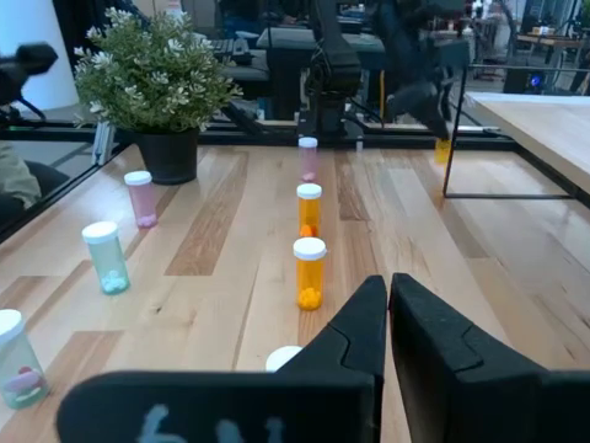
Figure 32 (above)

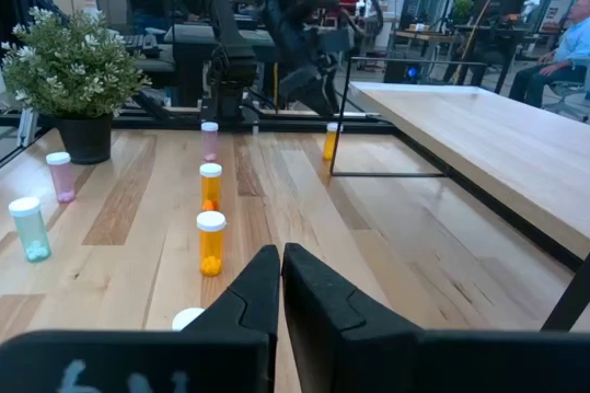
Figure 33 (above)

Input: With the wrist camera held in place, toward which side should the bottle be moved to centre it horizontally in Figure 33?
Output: right
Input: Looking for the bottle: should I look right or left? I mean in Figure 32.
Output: left
